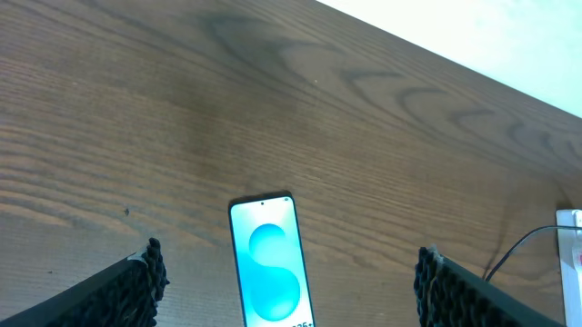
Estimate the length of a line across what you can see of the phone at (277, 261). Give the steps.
True span ≈ 7.3 cm
Opposite edges: (236, 268), (303, 258)
Span in the image = √((303 − 236)² + (268 − 258)²) = 68 px
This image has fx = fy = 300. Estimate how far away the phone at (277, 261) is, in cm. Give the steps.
Depth = focal length × true span ÷ span in the image = 300 × 7.3 ÷ 68 = 32.2 cm
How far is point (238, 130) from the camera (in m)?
0.342
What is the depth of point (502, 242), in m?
0.461
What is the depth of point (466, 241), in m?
0.434
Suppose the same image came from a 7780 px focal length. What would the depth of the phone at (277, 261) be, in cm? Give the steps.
Depth = focal length × true span ÷ span in the image = 7780 × 7.3 ÷ 68 = 835.2 cm
